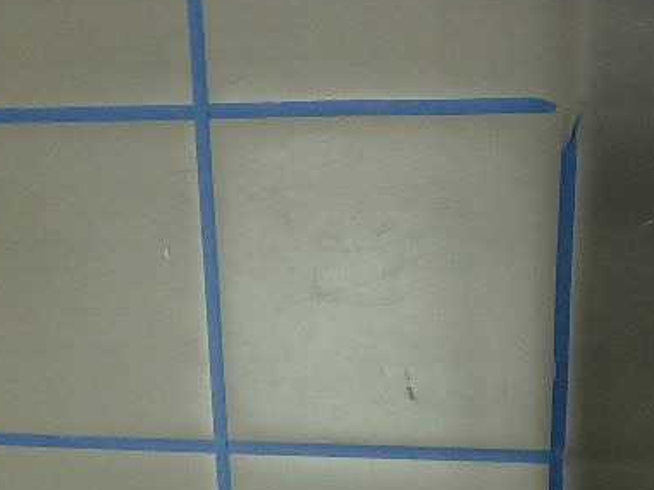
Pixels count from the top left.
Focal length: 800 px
- What's the camera depth reading for the point at (59, 373)? (Unit: mm) Roughly is fine.
- 590 mm
- If I'm looking through this camera, how far away is the point at (231, 385)? (Unit: mm) Roughly is fine.
- 564 mm
- Tell me how far into the scene the point at (537, 205) sits, measured from the camera. (Unit: mm) Roughly is fine.
- 504 mm
